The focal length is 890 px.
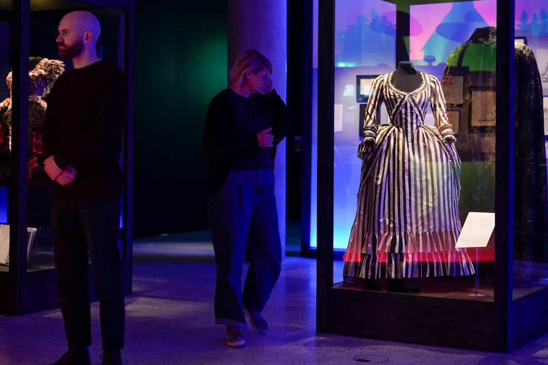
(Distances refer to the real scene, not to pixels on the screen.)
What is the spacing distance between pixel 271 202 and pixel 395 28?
1.17 meters

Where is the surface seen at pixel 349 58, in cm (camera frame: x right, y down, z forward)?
(42, -69, 498)

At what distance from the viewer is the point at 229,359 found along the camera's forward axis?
14.2ft

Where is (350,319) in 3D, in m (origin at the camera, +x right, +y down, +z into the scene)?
(0.41, 0.74, 4.83)

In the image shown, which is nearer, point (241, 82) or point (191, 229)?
point (241, 82)

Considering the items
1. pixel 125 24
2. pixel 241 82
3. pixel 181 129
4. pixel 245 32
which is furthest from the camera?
pixel 181 129

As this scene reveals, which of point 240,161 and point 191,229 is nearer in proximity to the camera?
point 240,161

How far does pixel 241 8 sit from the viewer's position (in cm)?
795

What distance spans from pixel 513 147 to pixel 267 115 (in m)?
1.28

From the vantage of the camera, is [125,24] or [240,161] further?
[125,24]

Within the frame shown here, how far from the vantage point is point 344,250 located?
5147 mm

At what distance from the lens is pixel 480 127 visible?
15.8 ft

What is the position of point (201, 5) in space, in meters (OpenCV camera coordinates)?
(-0.87, -2.12, 10.61)

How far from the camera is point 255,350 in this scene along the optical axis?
14.8ft

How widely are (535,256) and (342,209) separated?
142 centimetres

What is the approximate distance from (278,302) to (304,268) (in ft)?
5.82

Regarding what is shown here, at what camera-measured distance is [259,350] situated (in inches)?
177

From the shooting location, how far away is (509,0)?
14.4 ft

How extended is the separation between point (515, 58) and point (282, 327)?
198cm

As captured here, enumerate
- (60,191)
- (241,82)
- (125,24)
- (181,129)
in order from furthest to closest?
(181,129) > (125,24) > (241,82) > (60,191)

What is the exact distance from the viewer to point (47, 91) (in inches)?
228

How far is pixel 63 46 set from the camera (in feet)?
12.8

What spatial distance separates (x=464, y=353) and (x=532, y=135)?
1.37 metres
